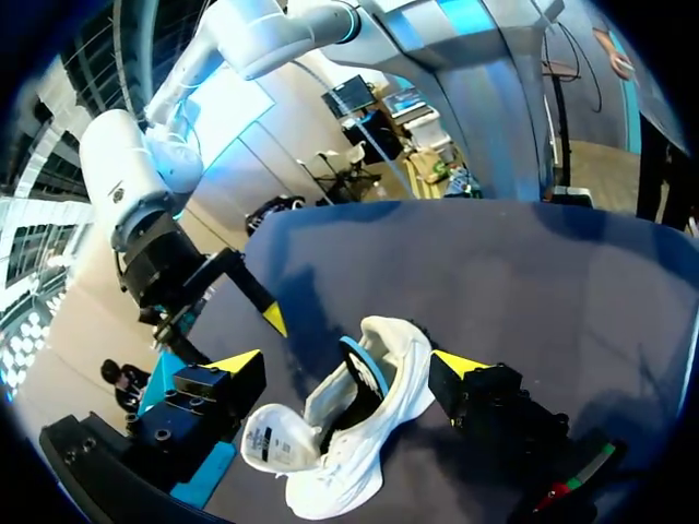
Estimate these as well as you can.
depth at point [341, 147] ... 2403 millimeters.
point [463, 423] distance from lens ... 60 millimeters.
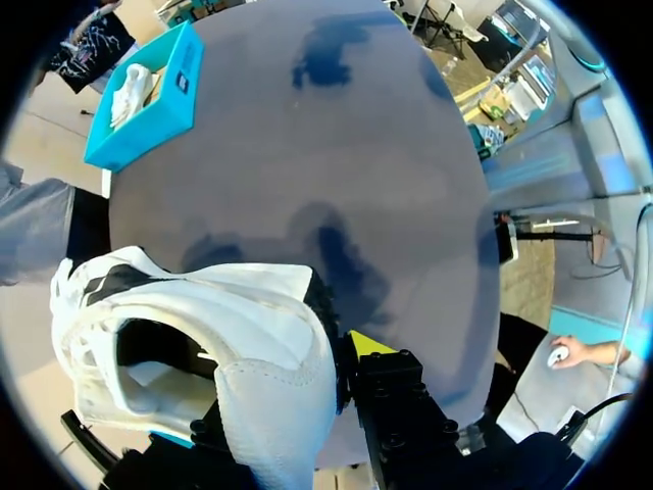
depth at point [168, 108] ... 271 millimeters.
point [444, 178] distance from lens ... 385 millimeters.
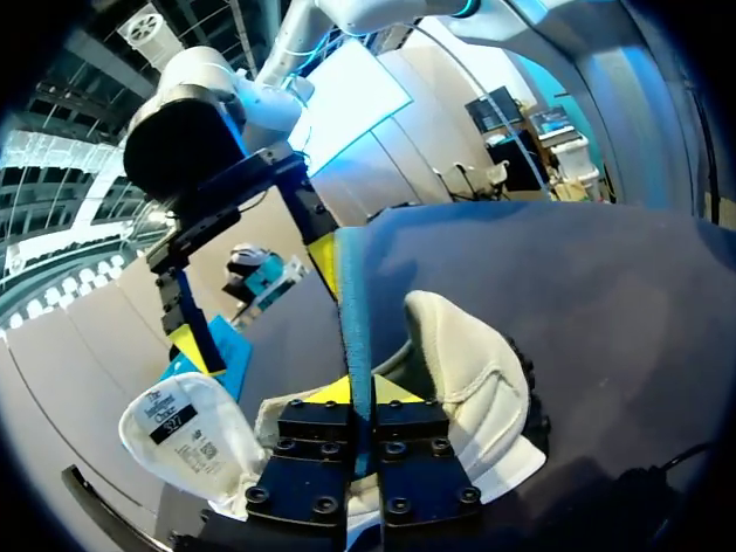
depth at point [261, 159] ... 133 millimeters.
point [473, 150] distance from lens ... 2098 millimeters.
